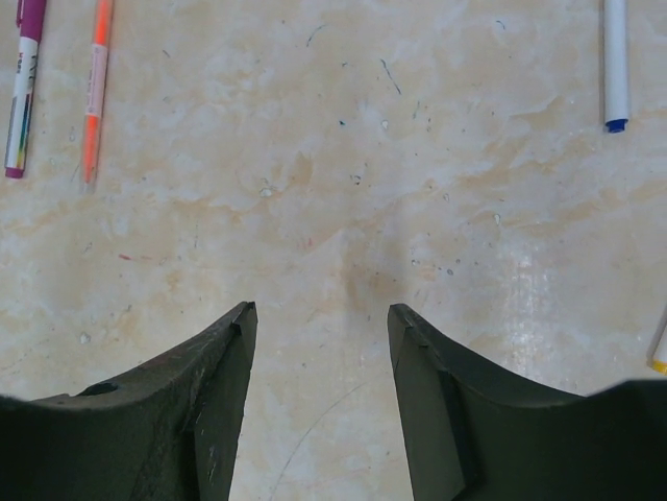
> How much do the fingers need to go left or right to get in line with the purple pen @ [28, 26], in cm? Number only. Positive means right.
-21.0
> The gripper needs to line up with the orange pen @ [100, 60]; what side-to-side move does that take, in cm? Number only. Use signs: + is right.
-15.6
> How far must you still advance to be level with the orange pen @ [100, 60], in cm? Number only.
20.0
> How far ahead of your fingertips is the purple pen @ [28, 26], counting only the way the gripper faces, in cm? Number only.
22.6
